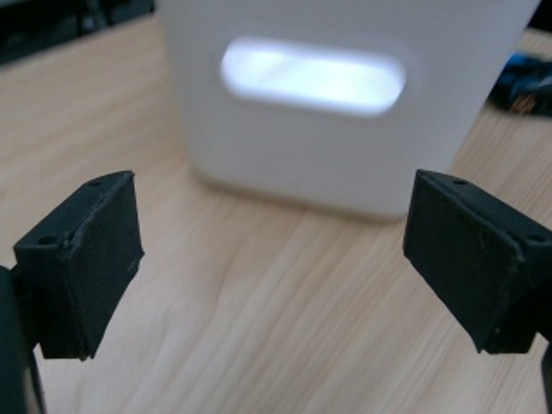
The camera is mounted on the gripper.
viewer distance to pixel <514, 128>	36.2 centimetres
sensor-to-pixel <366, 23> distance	17.8 centimetres
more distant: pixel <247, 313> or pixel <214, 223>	Pixel <214, 223>
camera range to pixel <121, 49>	45.7 centimetres
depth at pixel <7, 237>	24.4 centimetres
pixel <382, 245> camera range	25.3 centimetres
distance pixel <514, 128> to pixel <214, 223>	29.7 centimetres
